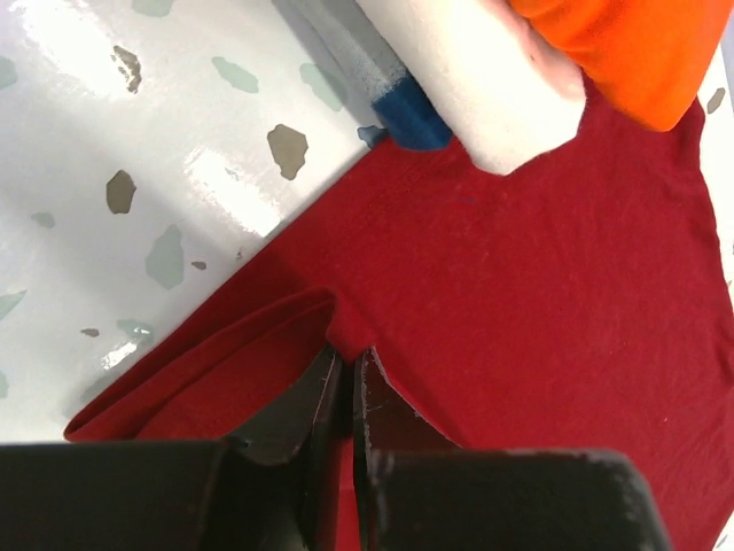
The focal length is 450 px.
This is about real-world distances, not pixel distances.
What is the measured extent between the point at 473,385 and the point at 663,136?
184 millimetres

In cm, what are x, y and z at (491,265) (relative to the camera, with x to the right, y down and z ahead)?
(6.0, -0.7, 22.9)

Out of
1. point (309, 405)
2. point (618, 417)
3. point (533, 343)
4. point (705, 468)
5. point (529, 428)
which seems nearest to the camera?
point (309, 405)

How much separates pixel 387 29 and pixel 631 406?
332mm

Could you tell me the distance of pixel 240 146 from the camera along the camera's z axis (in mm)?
158

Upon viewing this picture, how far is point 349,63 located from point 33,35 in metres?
0.090

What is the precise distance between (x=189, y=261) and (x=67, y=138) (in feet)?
0.171

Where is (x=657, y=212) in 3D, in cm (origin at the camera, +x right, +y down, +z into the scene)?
(18.1, -4.2, 28.2)

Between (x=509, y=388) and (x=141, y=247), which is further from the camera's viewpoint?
(x=509, y=388)

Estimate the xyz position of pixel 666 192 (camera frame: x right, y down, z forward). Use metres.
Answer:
(0.185, -0.055, 0.280)

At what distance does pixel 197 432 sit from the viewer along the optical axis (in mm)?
174

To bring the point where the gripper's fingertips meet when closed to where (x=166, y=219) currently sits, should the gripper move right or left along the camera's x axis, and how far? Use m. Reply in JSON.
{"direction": "left", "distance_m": 0.063}

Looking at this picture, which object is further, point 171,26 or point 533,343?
point 533,343

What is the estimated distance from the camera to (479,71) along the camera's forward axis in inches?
4.97

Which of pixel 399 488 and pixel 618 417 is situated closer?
pixel 399 488

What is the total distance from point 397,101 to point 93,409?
15.0cm

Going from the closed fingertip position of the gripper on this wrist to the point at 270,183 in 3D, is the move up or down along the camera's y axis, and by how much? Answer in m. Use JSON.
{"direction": "up", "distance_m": 0.060}

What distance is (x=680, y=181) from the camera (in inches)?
11.12

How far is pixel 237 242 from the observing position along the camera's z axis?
167mm

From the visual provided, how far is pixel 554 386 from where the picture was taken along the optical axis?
283mm

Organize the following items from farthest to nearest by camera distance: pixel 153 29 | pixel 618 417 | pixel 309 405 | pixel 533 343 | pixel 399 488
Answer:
pixel 618 417 → pixel 533 343 → pixel 153 29 → pixel 309 405 → pixel 399 488

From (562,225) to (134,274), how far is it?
0.687 feet

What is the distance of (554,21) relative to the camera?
11.9 cm

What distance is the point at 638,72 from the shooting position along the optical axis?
0.133 m

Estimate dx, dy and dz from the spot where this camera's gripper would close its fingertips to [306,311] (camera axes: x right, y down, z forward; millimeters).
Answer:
(-19, -11, 34)

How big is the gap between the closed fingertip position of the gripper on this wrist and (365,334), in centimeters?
5.5

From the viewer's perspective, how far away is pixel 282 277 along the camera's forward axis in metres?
0.177
